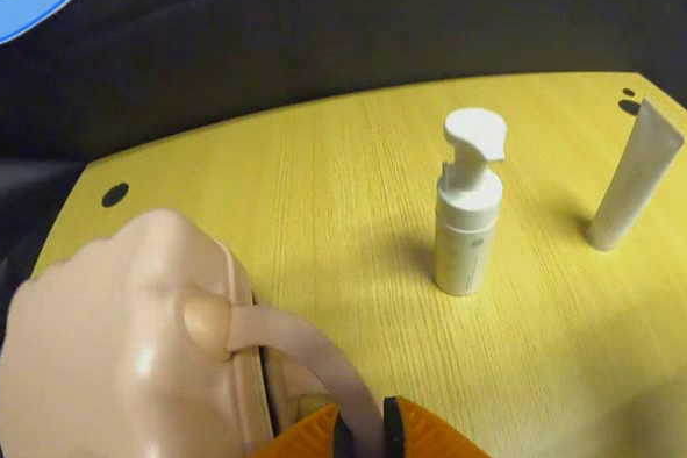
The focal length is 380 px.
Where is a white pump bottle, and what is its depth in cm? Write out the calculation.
Location: (467, 207)
Edge pixels: (437, 199), (499, 204)
Size in pixels = sqrt((499 - 437)^2 + (204 - 199)^2) = 62 px
Physical size ≈ 4.0 cm
Depth = focal length * physical size / size in pixels = 380 * 4.0 / 62 = 24.5 cm
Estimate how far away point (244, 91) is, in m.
0.486
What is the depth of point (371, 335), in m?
0.312
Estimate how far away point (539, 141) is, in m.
0.452
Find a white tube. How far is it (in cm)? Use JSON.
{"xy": [653, 143], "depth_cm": 22.2}
